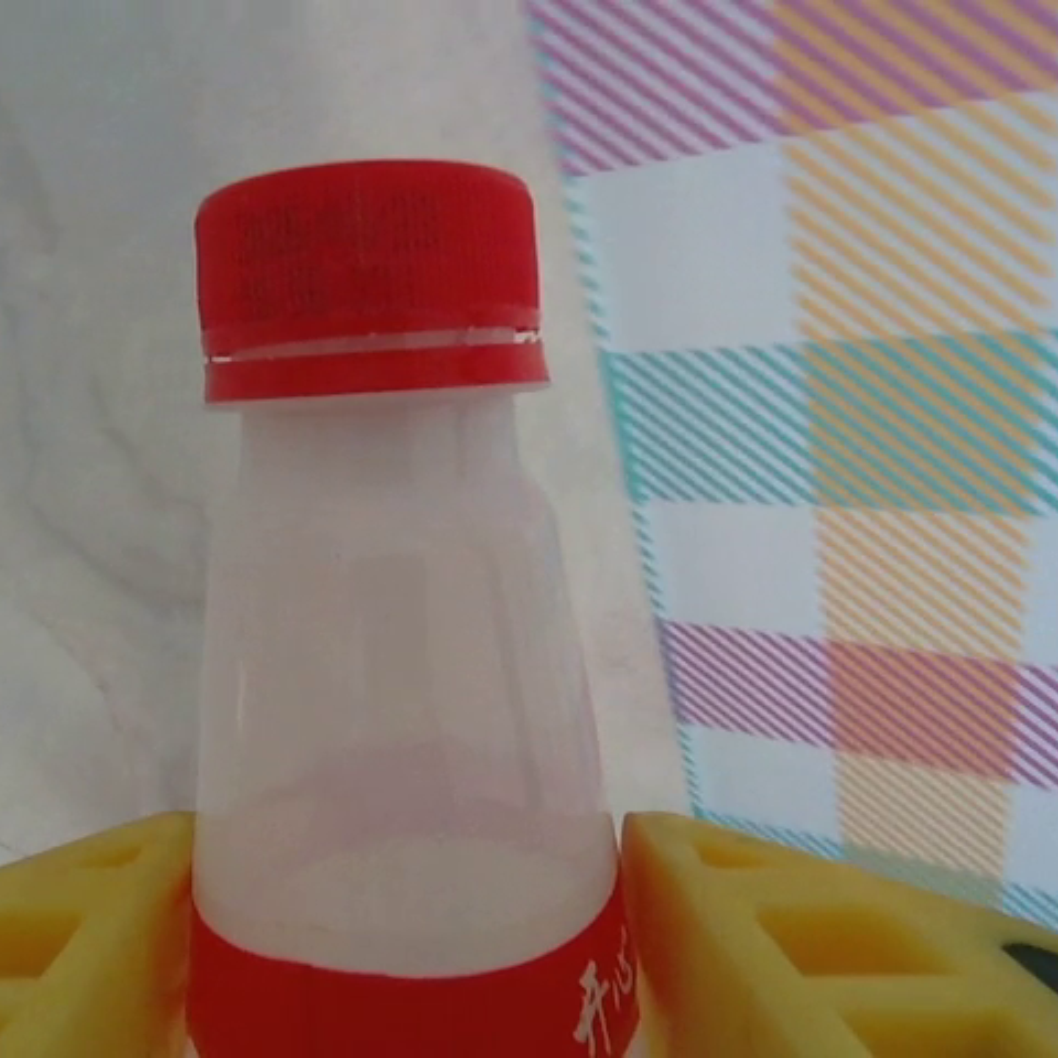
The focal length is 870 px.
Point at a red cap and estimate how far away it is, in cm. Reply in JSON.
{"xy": [316, 254], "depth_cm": 7.1}
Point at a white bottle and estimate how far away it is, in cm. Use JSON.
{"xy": [408, 893], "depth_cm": 7.2}
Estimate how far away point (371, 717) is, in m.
0.07
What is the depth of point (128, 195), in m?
0.19
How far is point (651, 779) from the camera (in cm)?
49.1
